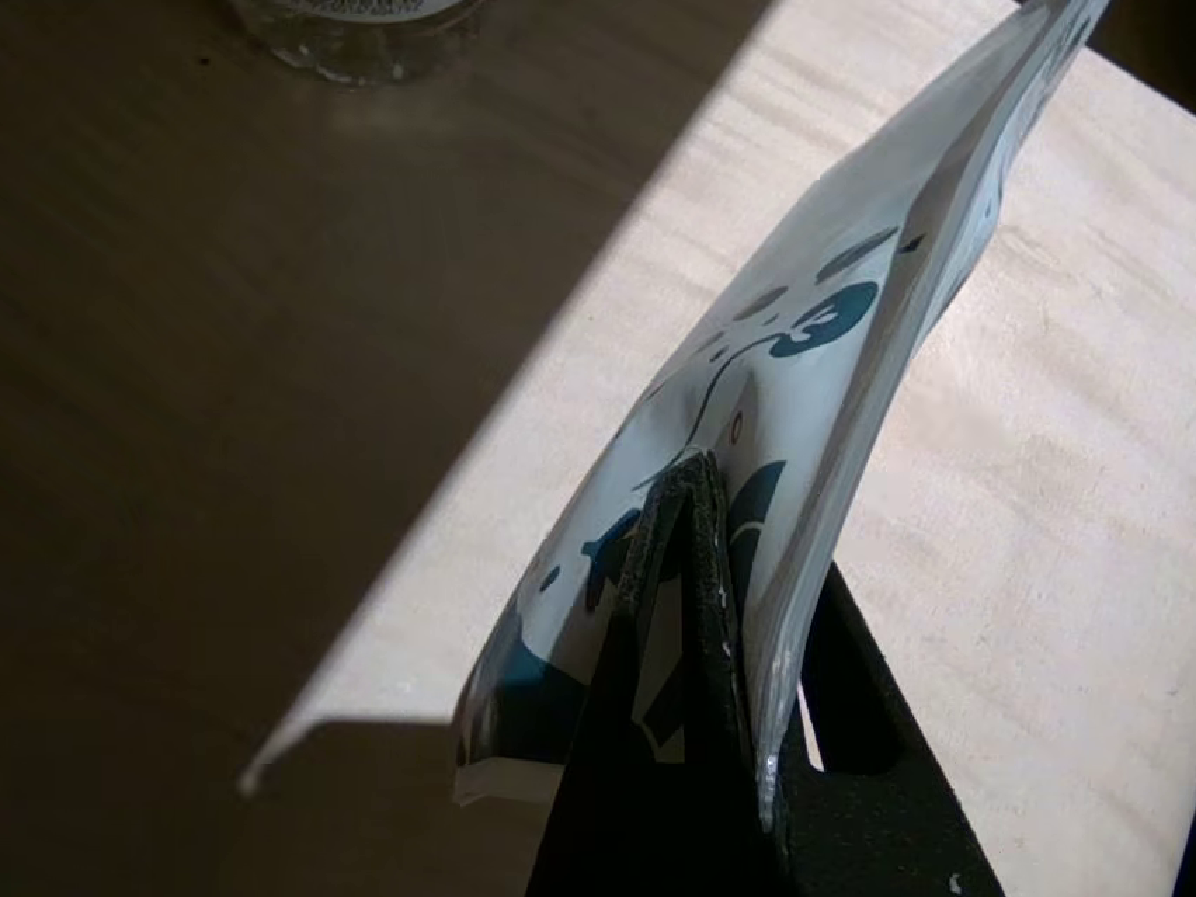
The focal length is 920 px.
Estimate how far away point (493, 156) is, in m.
0.23
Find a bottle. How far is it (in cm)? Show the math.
Pixel: (355, 40)
Edges: (263, 43), (468, 43)
Size in pixels = 468 - 263 = 205 px
Real size ≈ 4.8 cm
Depth = focal length · real size / size in pixels = 920 · 4.8 / 205 = 21.5 cm
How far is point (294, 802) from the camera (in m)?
0.17
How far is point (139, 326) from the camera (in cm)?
19.5
